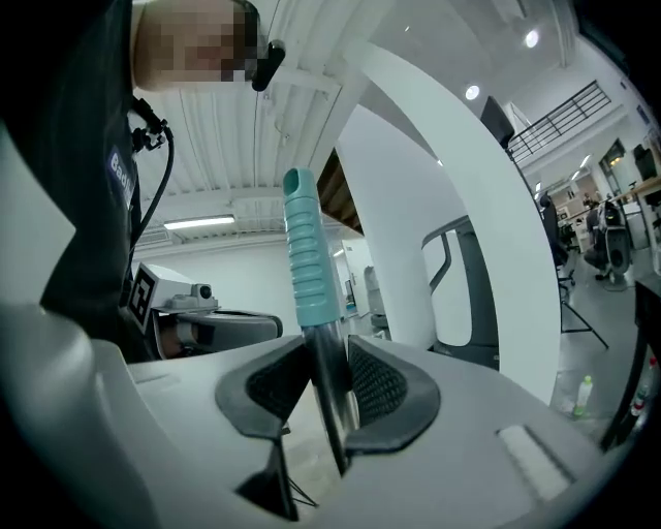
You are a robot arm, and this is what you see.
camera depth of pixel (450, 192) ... 2.3 metres.
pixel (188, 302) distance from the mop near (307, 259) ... 0.2 metres.
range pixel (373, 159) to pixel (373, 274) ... 1.7 metres.
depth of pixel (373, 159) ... 1.6 metres.
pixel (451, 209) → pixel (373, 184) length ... 1.7 metres.
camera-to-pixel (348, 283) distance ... 4.1 metres.
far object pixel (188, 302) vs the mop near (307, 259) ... Pixel (188, 302).
